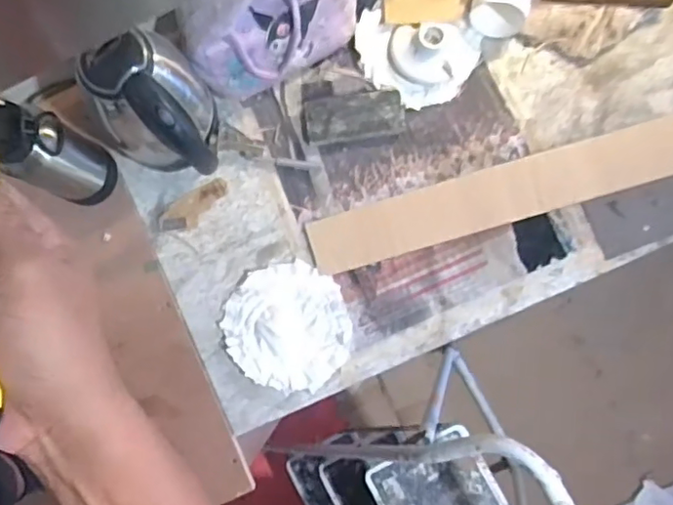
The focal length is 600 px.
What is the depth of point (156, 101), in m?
0.719
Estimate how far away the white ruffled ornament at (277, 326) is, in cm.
86.6
